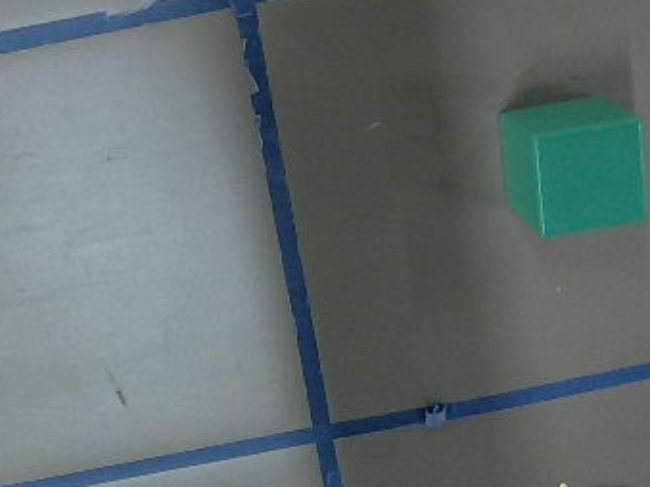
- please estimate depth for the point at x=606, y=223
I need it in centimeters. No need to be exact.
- roughly 41 cm
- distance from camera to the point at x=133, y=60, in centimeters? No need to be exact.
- roughly 41 cm
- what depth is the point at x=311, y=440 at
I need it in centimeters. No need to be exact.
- roughly 49 cm
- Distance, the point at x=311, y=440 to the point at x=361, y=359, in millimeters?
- roughly 55 mm
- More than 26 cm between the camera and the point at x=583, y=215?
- yes
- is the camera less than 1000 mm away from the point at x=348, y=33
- yes
